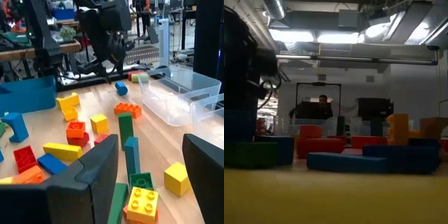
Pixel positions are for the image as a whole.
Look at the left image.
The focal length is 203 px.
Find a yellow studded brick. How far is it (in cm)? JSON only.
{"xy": [142, 202], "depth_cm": 23.7}
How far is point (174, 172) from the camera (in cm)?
29.3
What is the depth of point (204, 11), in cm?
193.9
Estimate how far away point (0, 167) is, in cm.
37.2
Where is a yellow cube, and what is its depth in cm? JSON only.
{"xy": [177, 177], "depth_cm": 28.2}
